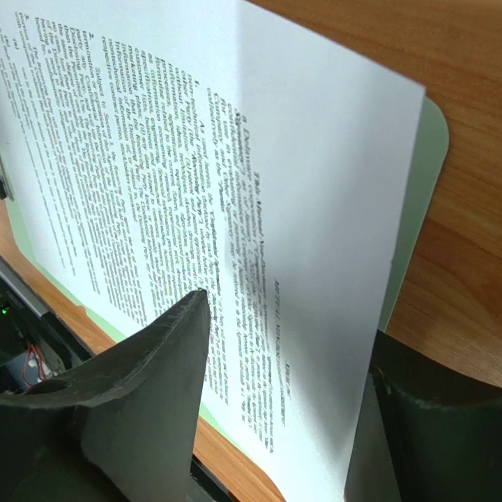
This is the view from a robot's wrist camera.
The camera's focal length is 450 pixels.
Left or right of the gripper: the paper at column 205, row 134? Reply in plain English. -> Easy: left.
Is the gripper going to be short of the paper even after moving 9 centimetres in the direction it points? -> no
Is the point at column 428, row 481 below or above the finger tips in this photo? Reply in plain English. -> In the photo, the point at column 428, row 481 is below the finger tips.
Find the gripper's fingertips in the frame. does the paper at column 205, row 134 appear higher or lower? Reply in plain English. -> In the frame, the paper at column 205, row 134 appears higher than the gripper's fingertips.
